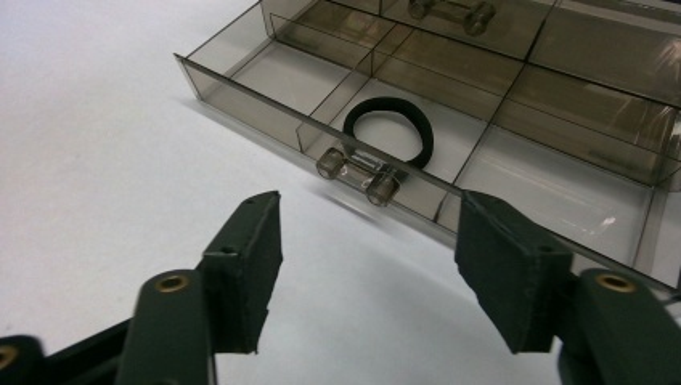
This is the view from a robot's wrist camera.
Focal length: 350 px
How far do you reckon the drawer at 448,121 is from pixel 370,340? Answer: ~117mm
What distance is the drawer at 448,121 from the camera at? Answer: ~183mm
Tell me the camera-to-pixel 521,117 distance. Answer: ~167mm
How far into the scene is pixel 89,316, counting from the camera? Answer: ~134mm
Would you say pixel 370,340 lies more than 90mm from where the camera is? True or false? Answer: true
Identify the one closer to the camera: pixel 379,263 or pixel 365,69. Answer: pixel 379,263
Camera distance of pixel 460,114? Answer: ~185mm
